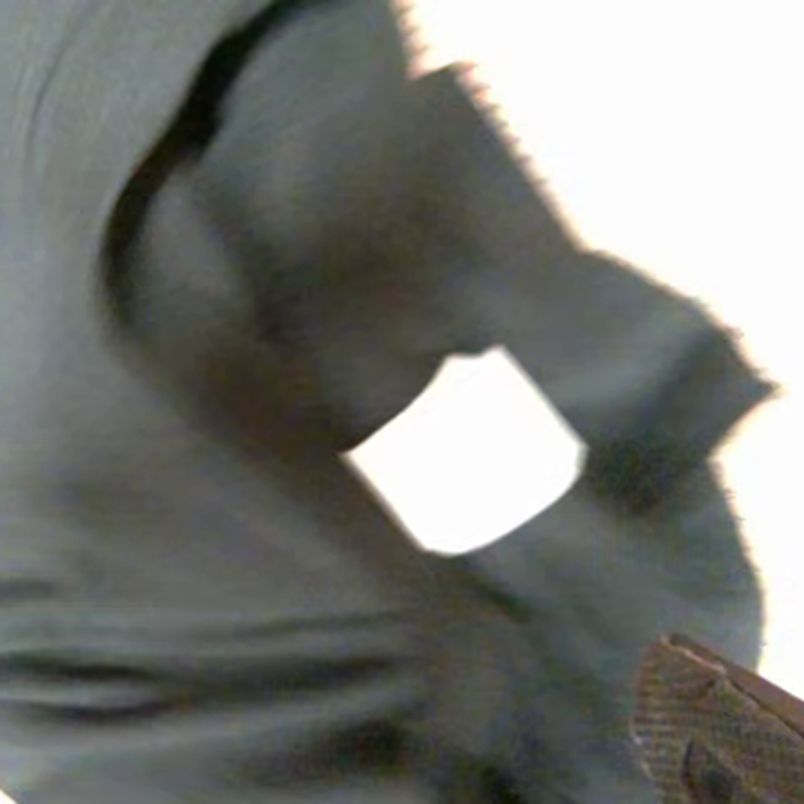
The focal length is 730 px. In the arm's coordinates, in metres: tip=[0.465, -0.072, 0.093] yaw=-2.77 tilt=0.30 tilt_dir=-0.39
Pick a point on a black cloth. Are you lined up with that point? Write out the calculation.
Black cloth: pixel (128, 242)
Spot straight below the gripper: (375, 447)
Offset right in the image ≈ -0.062 m
Offset up in the image ≈ 0.050 m
Image right, in the arm's axes = (cos(yaw), sin(yaw)) = (cos(-2.77), sin(-2.77)) = (-0.932, -0.363)
Image up, in the arm's axes = (-sin(yaw), cos(yaw)) = (0.363, -0.932)
Move = offset right × image right + offset up × image up = -0.062 × (-0.932, -0.363) + 0.050 × (0.363, -0.932) = (0.076, -0.024) m
Goal = tip + move = (0.465, -0.072) + (0.076, -0.024) = (0.541, -0.096) m
Distance to move = √(0.076² + (-0.024)²) = 0.080 m
Lined up (within 0.02 m)? 0.080 ≥ 0.02, so no
